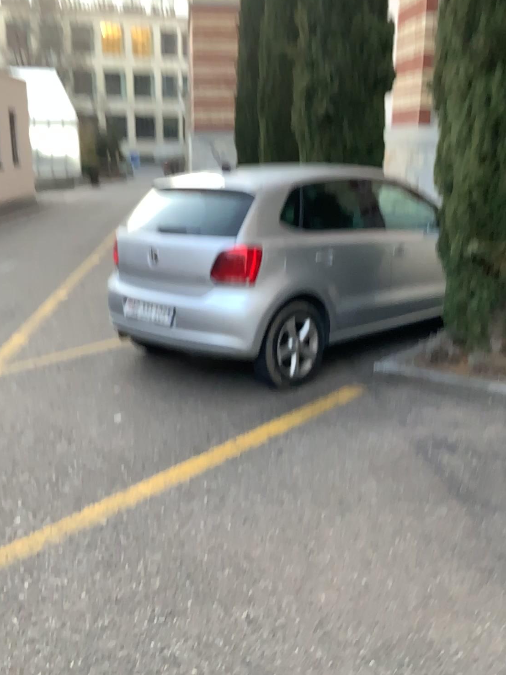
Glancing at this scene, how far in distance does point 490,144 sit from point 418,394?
5.26ft

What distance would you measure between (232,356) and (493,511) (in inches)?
76.0

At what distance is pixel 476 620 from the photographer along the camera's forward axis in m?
2.47

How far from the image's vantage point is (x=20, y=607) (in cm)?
254

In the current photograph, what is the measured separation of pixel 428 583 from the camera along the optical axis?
2.67 metres

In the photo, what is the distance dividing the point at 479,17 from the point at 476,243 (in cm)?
136

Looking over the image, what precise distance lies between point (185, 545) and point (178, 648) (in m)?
0.62

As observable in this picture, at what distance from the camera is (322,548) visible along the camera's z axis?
2.91 metres

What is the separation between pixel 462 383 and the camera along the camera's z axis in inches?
175

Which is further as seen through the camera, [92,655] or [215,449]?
[215,449]

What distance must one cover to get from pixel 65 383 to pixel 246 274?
135cm

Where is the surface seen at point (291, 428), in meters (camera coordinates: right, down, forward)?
(0.21, 0.49, 3.95)

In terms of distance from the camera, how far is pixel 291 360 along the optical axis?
4.72 metres

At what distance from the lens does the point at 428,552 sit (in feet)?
9.46

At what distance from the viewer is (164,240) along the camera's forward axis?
484cm

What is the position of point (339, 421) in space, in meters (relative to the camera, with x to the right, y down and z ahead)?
(0.48, 0.47, 4.06)

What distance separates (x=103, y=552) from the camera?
2.90 metres

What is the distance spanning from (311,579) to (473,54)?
336 cm

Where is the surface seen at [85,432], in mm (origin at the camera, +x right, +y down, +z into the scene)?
(-922, 521, 4009)
